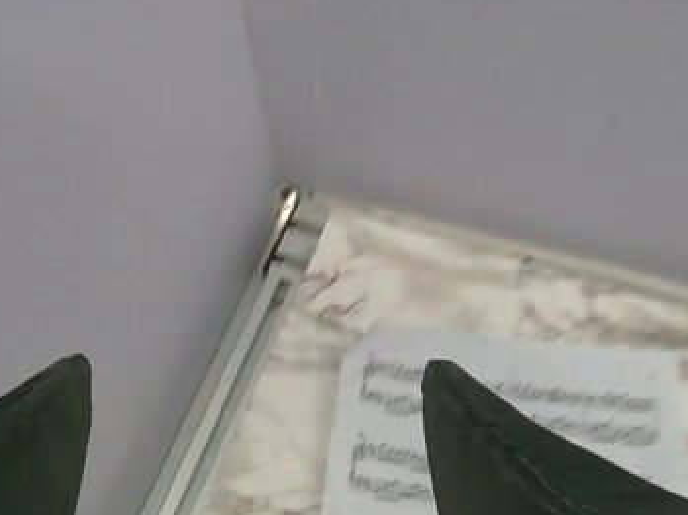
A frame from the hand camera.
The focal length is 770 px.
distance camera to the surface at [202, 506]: 45.6 centimetres
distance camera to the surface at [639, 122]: 42.3 centimetres
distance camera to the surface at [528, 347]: 50.2 centimetres
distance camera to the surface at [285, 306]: 52.6 centimetres
